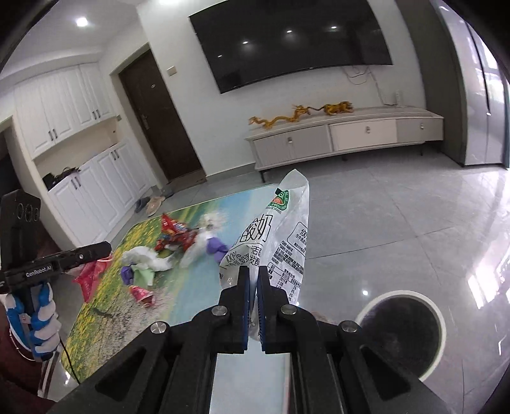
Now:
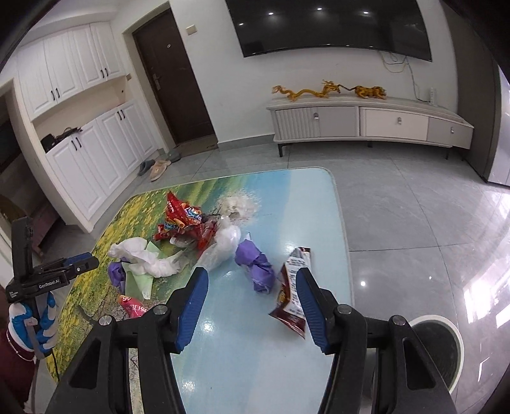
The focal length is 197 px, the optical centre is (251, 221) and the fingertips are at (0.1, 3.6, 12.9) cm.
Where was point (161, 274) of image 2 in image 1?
[160, 268]
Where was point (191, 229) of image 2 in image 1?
[178, 236]
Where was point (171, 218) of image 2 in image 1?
[165, 229]
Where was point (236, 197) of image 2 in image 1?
[211, 214]
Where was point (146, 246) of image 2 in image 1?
[149, 249]
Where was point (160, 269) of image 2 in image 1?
[159, 264]
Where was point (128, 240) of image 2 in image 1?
[136, 247]
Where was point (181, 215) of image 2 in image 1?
[172, 227]
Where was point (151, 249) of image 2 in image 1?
[152, 251]
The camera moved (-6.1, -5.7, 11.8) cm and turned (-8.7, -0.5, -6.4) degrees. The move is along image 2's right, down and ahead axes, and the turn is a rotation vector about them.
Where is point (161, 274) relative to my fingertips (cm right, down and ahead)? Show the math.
Match in image 1: (160, 268)
Lens distortion: significant, but it mostly cancels in the depth
With the camera's turn undone = (160, 268) rotated by (8.7, 0.5, 6.4) degrees = (161, 227)
Disparity in y = 227 − 274 = -47 px
Pixels from centre = 227 − 221 = 6 px
Depth = (focal length × move down − pixels from centre × move ahead) / disparity = (197 × (-5.7) − 6 × 11.8) / (-47) = (-1122.9 − 70.8) / (-47) = -1193.7 / (-47) = 25.4 cm
Right of the camera ≈ -13.0 cm
Down from the camera ≈ 7.4 cm
From the fingertips = (right, down, depth) − fingertips = (-13.0, 7.4, 25.4) − (0.1, 3.6, 12.9) = (-13.1, 3.8, 12.5) cm
Is that point where the fingertips would close? no
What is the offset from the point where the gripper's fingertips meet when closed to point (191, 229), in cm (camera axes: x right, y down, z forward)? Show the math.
Match in image 1: (178, 236)
Lens distortion: small
With the camera's turn undone = (178, 236) rotated by (8.7, 0.5, 6.4) degrees = (180, 198)
Disparity in y = 198 − 229 = -31 px
Pixels from centre = 198 − 221 = -23 px
Depth = (focal length × move down − pixels from centre × move ahead) / disparity = (197 × (-5.7) − (-23) × 11.8) / (-31) = (-1122.9 − (-271.4)) / (-31) = -851.5 / (-31) = 27.5 cm
Right of the camera ≈ -8.7 cm
Down from the camera ≈ 1.0 cm
From the fingertips = (right, down, depth) − fingertips = (-8.7, 1.0, 27.5) − (0.1, 3.6, 12.9) = (-8.8, -2.6, 14.6) cm
Is that point where the fingertips would close? no
